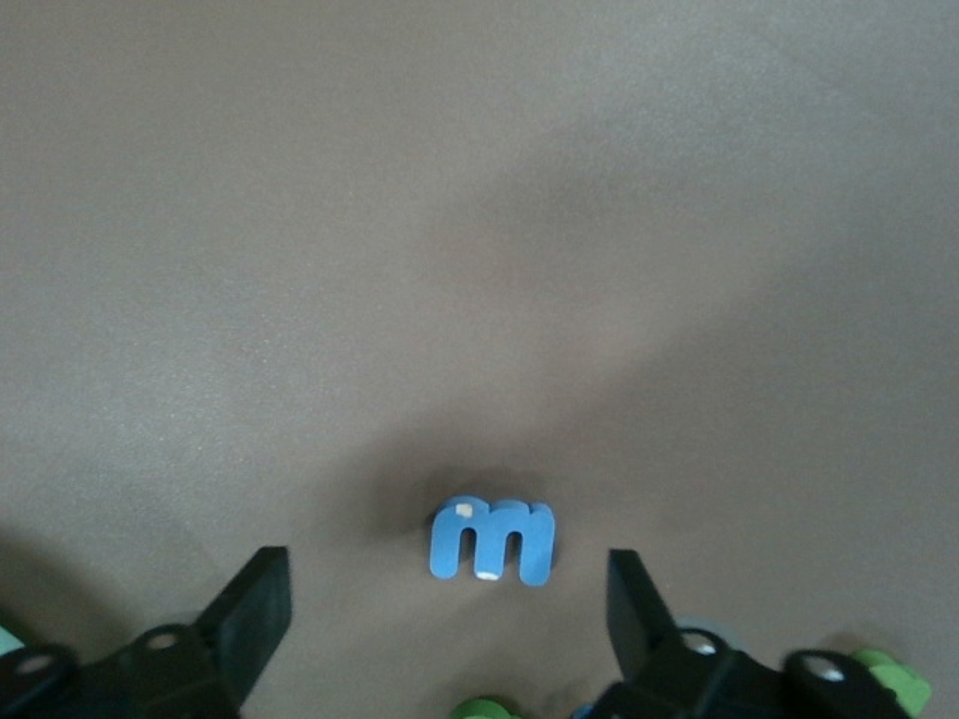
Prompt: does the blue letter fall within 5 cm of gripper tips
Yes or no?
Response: Yes

